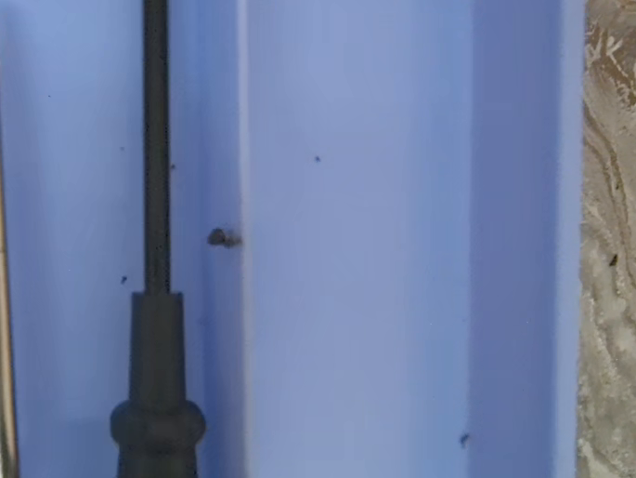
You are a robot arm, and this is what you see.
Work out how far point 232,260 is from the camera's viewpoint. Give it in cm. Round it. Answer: About 10 cm
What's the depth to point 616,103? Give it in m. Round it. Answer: About 0.31 m
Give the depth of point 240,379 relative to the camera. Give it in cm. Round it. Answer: About 10 cm
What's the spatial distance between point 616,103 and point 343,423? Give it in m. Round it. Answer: About 0.24 m
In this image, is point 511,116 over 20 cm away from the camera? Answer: No
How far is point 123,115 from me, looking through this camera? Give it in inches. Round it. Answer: About 4 in
